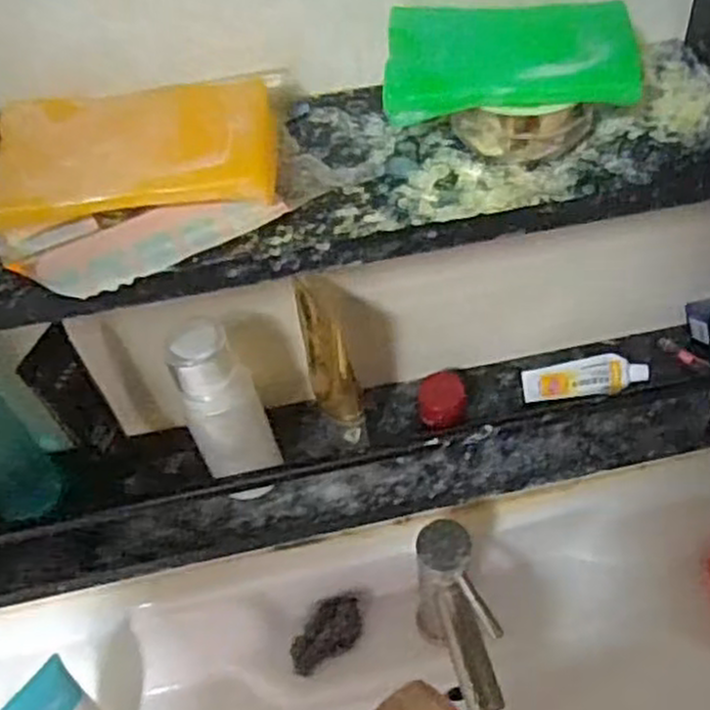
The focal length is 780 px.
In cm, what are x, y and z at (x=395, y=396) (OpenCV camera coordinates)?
(3.1, 3.0, 55.4)

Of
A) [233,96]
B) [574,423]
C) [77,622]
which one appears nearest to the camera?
[233,96]

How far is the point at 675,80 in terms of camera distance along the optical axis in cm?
37.0

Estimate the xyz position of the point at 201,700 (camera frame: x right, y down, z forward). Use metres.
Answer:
(-0.136, 0.317, 0.735)

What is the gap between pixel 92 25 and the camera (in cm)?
36.6

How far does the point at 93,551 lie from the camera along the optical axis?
1.671 ft

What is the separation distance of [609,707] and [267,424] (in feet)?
1.706

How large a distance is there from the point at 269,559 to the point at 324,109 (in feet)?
1.604

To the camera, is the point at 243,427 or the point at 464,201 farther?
the point at 243,427

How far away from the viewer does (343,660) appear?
2.437ft

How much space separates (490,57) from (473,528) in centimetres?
51.9

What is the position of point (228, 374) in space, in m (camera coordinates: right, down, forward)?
(-0.067, 0.011, 0.439)

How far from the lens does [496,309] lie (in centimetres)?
54.0

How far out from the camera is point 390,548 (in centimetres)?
75.2

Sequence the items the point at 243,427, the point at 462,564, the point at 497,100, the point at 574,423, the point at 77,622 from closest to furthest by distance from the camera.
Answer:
the point at 497,100
the point at 243,427
the point at 574,423
the point at 462,564
the point at 77,622

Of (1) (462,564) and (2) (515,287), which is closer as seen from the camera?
(2) (515,287)

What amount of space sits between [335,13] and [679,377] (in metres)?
0.330

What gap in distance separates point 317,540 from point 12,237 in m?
0.485

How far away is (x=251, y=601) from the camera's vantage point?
2.450 feet

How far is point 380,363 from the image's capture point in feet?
1.797

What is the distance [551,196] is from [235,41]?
167 millimetres

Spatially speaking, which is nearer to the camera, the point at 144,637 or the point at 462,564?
the point at 462,564

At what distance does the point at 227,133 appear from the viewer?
332mm
